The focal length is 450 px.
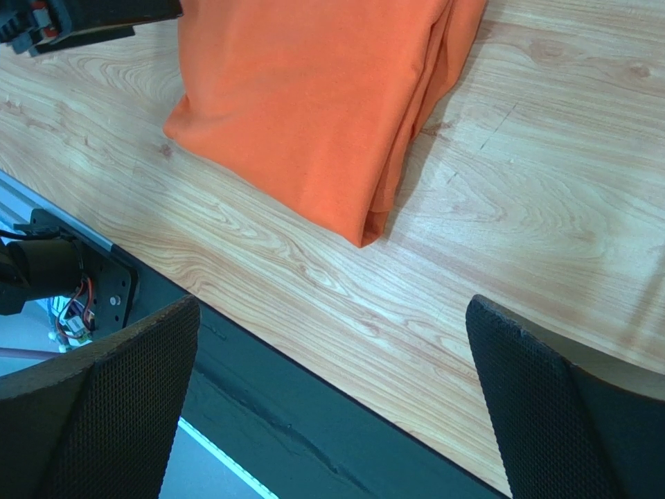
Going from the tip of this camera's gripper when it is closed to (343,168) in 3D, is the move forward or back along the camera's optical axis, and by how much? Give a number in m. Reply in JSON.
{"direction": "forward", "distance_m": 0.151}

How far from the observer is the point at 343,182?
0.301 metres

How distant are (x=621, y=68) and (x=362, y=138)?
148 mm

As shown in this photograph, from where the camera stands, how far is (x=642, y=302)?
0.238 m

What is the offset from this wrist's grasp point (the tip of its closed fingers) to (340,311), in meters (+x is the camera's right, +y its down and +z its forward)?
(0.005, 0.030, 0.187)

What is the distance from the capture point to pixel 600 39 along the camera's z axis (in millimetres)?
238

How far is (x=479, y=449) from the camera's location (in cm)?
28.9

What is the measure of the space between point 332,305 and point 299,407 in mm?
91

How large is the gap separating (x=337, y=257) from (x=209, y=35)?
19.7 cm

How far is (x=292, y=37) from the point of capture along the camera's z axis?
0.310m

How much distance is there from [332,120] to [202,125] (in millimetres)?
119

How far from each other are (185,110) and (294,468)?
0.311m

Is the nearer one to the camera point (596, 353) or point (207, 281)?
point (596, 353)

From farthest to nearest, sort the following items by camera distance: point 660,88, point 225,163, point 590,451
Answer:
point 225,163
point 660,88
point 590,451

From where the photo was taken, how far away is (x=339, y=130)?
301mm

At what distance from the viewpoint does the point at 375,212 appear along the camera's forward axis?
307mm

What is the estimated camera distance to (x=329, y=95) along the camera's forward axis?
0.997 ft

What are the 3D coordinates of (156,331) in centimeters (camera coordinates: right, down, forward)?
(-4.4, 2.1, 11.3)

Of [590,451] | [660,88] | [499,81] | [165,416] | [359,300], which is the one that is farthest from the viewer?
[359,300]

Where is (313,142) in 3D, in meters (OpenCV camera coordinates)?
(-0.013, -0.075, 0.313)

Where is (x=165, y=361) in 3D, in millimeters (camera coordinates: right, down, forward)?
(-44, 30, 118)

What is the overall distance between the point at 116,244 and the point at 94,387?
42.9 cm

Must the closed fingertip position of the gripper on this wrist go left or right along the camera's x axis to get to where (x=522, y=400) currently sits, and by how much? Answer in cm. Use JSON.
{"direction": "right", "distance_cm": 4.4}

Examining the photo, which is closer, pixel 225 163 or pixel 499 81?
pixel 499 81

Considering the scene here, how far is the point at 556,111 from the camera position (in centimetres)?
25.2

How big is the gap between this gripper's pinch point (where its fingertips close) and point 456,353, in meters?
0.172

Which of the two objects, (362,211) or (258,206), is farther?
(258,206)
